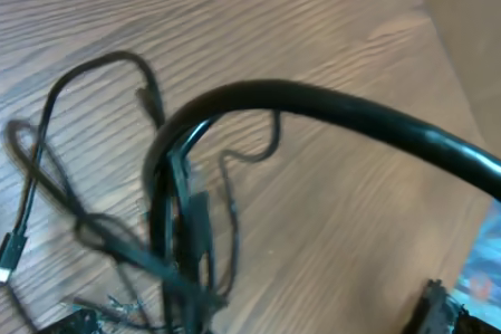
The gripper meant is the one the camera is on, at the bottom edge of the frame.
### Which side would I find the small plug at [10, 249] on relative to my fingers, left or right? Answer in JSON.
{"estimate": "left"}

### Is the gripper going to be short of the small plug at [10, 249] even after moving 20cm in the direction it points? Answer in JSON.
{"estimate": false}

